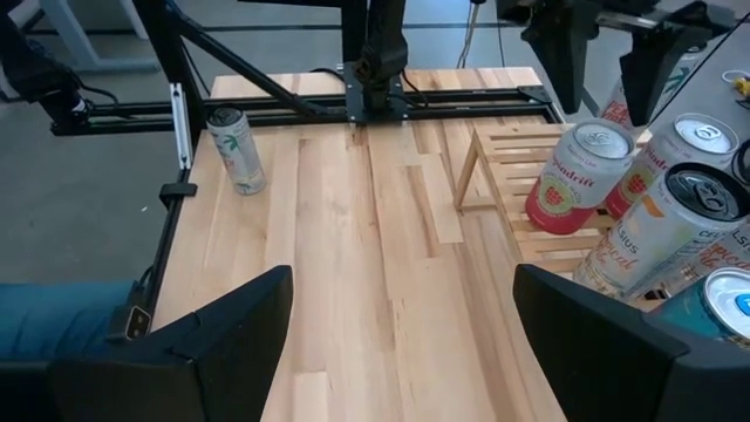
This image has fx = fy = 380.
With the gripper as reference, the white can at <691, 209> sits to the right.
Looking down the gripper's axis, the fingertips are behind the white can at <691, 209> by 14.4 cm.
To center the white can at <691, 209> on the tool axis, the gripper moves 20.7 cm right and 3.1 cm down.
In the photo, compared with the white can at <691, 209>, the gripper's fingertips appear lower.
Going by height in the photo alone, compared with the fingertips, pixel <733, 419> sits lower.
